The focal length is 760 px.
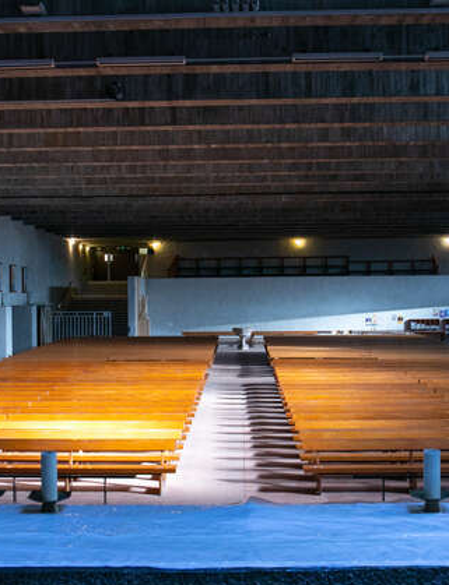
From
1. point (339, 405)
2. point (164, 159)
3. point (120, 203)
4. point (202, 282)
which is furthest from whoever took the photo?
point (202, 282)

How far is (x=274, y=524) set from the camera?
1.74 metres

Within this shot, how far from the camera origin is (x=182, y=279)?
83.7 feet

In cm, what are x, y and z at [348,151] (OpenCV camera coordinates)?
(205, -233, 1252)

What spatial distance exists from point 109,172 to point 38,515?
1239 centimetres

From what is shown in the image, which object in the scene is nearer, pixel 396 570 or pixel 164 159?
pixel 396 570

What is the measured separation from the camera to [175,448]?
717 centimetres

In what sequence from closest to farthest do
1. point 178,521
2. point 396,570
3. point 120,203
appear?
point 396,570
point 178,521
point 120,203

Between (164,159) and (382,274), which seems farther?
(382,274)

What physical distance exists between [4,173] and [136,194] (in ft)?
13.2

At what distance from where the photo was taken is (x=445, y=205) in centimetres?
1973

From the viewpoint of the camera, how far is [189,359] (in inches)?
642

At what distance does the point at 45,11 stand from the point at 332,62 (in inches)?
111

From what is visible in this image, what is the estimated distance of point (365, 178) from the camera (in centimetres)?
1505

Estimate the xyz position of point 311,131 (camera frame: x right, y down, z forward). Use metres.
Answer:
(1.26, -2.35, 11.07)

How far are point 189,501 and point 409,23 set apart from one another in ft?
15.3

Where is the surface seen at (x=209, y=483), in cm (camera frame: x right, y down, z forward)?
(-15, 187, 741)

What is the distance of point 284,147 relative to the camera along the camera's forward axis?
12.1m

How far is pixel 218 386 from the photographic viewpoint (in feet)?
47.6

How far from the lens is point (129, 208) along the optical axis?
19.4 metres

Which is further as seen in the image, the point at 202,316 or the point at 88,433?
the point at 202,316

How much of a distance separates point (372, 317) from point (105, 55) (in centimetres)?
1926

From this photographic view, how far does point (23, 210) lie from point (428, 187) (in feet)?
32.3
